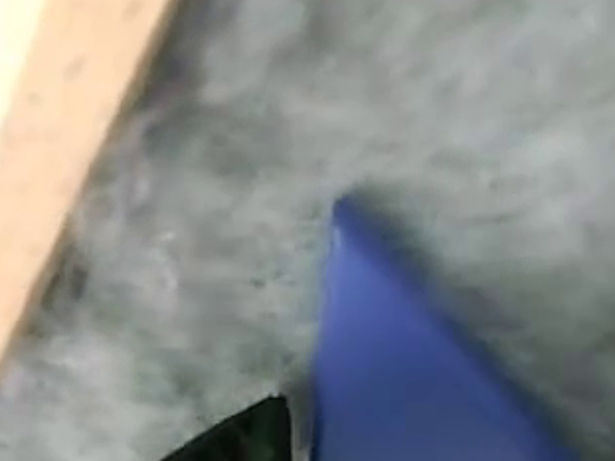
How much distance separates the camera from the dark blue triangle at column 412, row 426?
11.9 centimetres
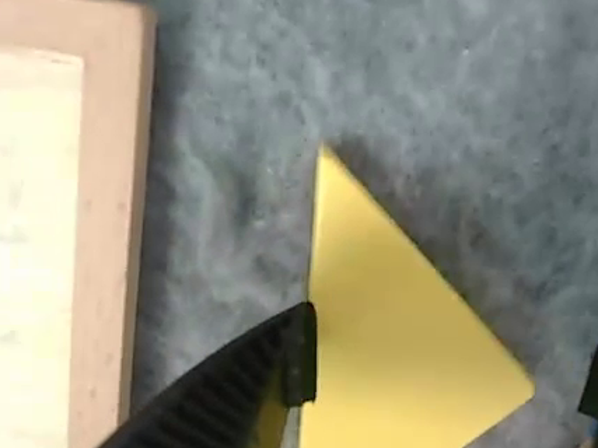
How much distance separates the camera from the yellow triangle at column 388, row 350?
12.5 centimetres
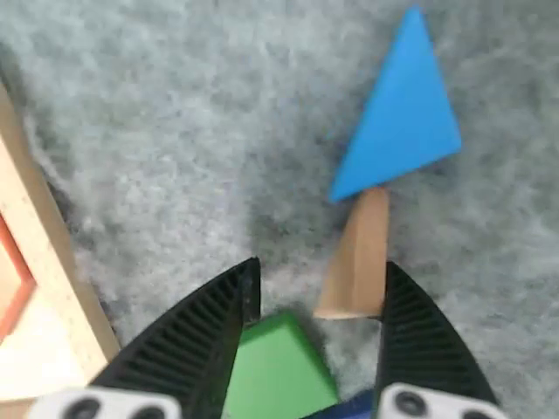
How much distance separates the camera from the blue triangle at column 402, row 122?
9.3 centimetres
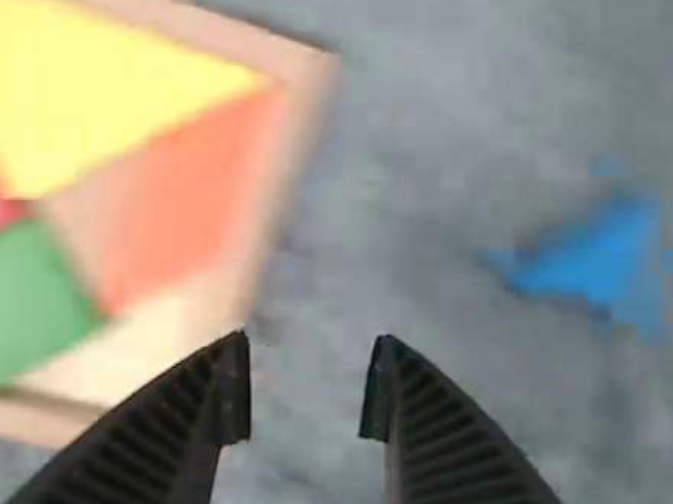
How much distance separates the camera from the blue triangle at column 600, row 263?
20.1 centimetres
